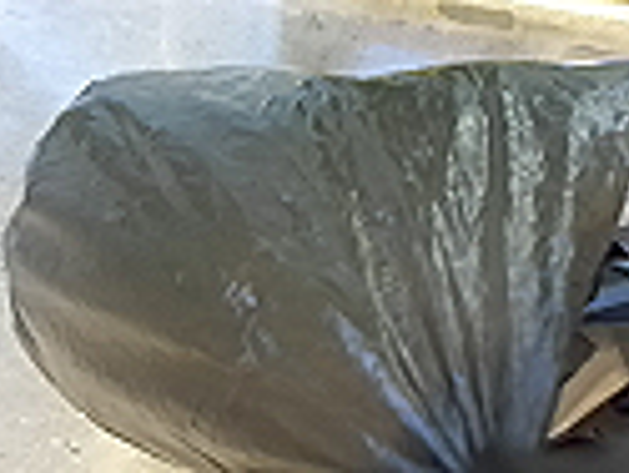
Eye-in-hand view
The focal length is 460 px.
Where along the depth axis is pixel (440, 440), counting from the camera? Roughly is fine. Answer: 12 cm.
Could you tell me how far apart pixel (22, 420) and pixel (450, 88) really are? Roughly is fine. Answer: 71 cm.
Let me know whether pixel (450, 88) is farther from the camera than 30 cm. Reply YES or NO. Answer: NO.
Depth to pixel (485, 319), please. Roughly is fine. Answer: 12 cm.
